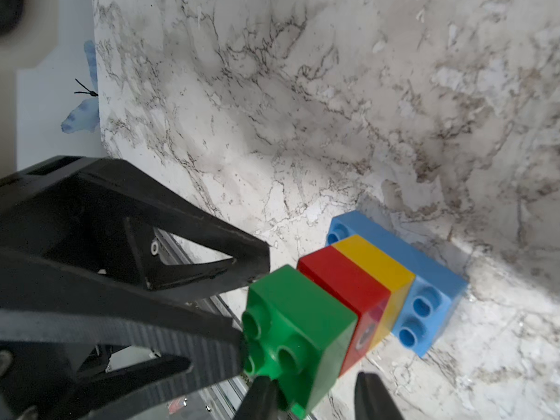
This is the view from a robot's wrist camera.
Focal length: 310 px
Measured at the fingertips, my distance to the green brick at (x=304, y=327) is 20 millimetres.
